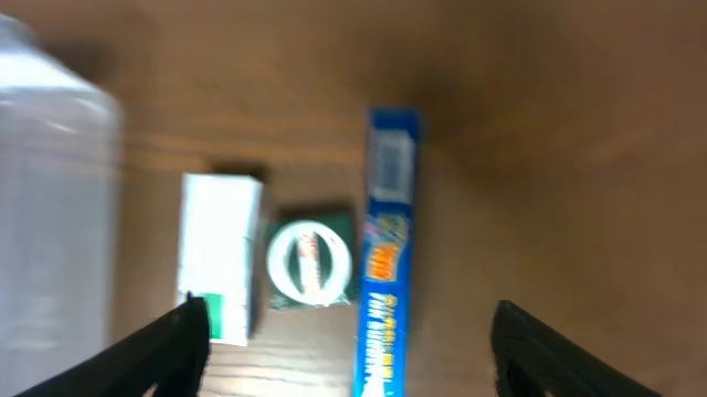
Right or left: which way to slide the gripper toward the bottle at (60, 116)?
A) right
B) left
B)
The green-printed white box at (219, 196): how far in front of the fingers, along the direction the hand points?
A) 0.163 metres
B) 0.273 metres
A)
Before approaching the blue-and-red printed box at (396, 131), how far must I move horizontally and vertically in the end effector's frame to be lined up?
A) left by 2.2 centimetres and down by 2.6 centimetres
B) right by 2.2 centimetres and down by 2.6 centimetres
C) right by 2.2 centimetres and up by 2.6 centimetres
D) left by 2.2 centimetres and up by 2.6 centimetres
C)
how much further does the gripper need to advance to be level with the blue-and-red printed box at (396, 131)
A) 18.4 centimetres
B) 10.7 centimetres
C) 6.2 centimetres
B)
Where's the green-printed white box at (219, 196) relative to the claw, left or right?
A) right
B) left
B)
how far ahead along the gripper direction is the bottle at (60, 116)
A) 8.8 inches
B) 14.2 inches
A)
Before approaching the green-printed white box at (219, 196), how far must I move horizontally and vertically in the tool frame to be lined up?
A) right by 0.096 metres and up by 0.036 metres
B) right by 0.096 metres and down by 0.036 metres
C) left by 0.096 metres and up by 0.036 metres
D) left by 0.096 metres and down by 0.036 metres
D)
